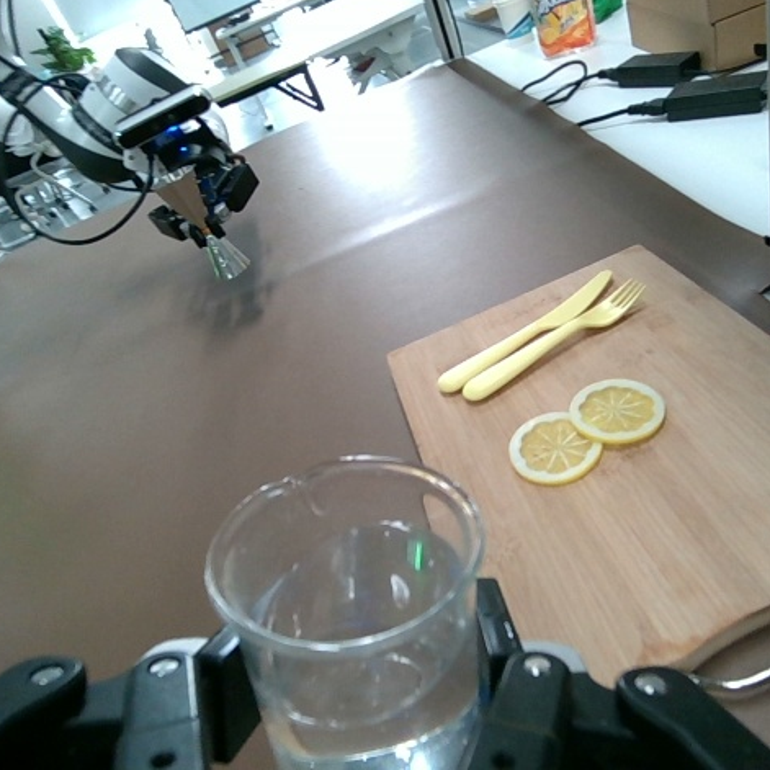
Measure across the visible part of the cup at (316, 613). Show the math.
Physical span ≈ 5.1 cm
Edge pixels: (218, 614), (475, 612)
Apparent span = √((475 - 218)² + (614 - 612)²) = 257 px
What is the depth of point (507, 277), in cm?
61.2
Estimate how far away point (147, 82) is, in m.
0.767
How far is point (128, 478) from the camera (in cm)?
57.0
